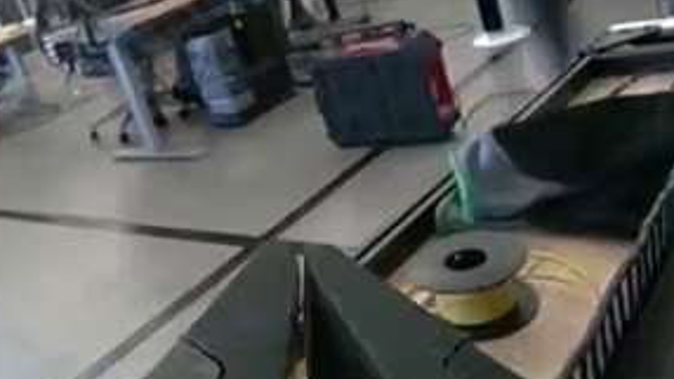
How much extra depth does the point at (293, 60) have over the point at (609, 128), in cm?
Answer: 321 cm
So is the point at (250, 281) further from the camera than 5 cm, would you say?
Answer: yes
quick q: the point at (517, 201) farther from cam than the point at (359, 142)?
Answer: no
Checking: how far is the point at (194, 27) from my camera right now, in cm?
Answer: 346 cm
